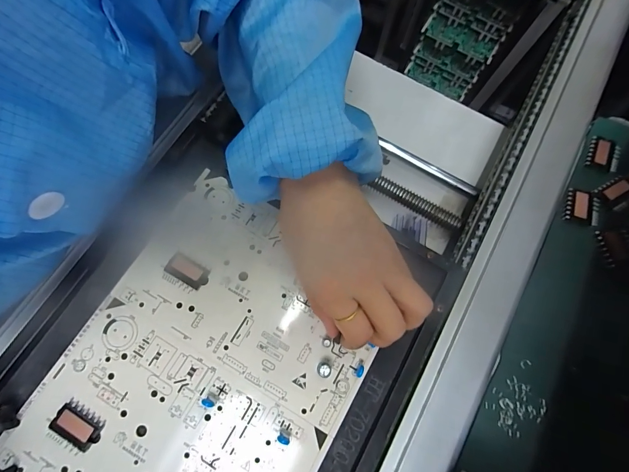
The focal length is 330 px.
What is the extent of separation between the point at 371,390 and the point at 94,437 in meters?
0.20

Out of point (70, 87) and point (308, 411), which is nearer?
point (70, 87)

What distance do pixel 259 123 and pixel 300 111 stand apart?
2.5cm

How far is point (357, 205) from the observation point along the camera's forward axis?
0.22m

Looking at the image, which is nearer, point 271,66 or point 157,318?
point 271,66

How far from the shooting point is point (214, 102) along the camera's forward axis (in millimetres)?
328

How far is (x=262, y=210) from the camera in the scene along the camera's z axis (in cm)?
29.1

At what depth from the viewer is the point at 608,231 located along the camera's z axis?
11.25 inches

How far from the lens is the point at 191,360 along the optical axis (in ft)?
0.84

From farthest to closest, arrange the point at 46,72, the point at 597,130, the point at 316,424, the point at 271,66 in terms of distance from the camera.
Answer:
the point at 597,130 > the point at 316,424 > the point at 271,66 > the point at 46,72

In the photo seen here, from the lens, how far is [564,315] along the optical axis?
0.27m

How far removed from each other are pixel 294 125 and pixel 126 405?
23.5 centimetres

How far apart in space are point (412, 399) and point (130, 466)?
0.689 feet

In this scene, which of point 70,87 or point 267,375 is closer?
point 70,87

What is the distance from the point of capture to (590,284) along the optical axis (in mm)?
277

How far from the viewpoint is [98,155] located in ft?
0.68

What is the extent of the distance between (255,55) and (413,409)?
282mm

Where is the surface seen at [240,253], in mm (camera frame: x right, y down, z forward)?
(-63, 15, 281)

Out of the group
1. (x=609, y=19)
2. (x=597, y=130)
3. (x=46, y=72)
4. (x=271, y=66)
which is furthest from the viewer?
(x=609, y=19)

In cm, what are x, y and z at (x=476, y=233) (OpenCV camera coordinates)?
(14.7, -0.2, 29.9)

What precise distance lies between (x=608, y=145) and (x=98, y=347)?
480 millimetres

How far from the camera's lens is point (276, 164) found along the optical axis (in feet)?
0.62

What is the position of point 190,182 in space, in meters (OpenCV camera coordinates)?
(-0.112, -0.049, 0.300)
